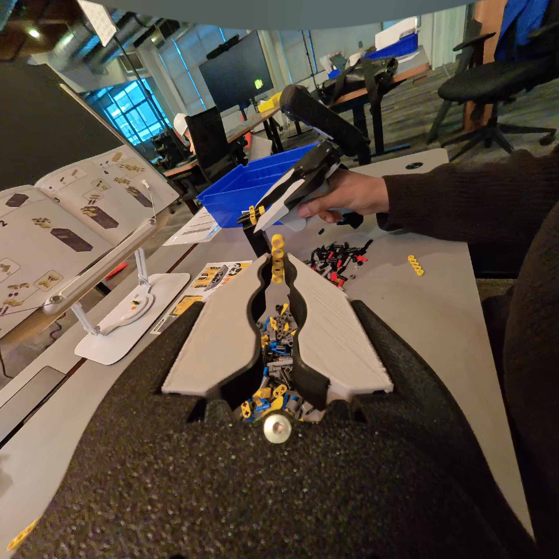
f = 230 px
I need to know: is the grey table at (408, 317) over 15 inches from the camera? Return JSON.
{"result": false}
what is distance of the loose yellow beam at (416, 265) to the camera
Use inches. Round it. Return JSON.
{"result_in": 12}
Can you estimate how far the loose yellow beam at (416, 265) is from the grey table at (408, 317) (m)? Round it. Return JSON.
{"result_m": 0.09}
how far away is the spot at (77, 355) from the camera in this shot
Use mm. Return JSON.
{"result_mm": 444}
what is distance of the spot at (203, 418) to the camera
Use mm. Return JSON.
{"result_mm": 60}
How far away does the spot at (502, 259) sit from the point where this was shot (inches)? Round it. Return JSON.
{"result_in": 13}
